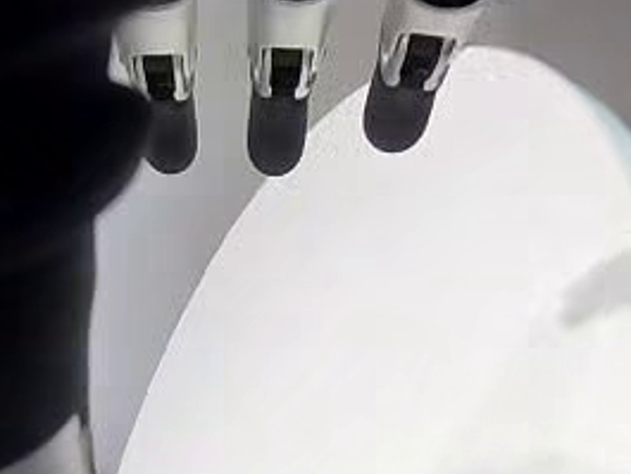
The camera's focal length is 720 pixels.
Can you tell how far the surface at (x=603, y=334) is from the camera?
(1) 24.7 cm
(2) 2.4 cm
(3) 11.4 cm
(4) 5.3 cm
(1) 24.7 cm
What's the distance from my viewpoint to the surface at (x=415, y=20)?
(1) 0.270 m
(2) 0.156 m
(2) 0.156 m
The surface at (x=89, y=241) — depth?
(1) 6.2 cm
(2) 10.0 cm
(1) 6.2 cm
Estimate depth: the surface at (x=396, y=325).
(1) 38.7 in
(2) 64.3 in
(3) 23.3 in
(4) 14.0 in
(4) 14.0 in
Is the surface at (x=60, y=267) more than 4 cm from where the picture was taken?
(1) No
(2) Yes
(2) Yes
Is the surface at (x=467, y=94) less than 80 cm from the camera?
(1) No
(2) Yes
(2) Yes
